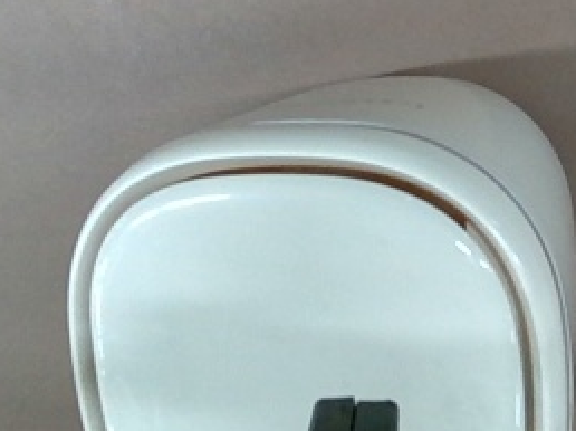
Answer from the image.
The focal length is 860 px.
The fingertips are 19.2 cm off the tabletop.
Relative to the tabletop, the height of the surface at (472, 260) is 14.4 cm.
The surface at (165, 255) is 14.5 cm above the tabletop.
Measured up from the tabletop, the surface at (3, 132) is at 0.0 cm.
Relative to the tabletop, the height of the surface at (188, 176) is 14.2 cm.
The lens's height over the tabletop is 32.7 cm.
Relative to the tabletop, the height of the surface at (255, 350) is 14.4 cm.
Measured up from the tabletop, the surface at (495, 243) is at 14.3 cm.
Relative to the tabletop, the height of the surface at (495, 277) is 14.3 cm.
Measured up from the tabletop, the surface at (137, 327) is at 14.4 cm.
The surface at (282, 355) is 14.4 cm above the tabletop.
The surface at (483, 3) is 0.0 cm above the tabletop.
